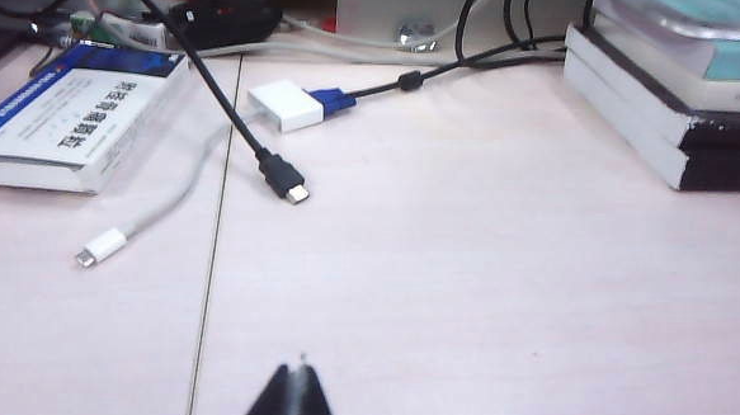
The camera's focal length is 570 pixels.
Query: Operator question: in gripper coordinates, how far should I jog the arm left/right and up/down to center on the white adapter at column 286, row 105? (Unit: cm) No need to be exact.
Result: 5 cm to the left; 11 cm down
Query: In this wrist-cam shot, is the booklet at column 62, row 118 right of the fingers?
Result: Nope
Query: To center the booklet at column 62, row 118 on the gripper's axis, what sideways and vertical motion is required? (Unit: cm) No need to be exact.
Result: 19 cm to the left; 9 cm down
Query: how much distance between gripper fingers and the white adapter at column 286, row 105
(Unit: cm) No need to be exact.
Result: 38 cm
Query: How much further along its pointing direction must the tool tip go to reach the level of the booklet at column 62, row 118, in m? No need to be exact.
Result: 0.29 m
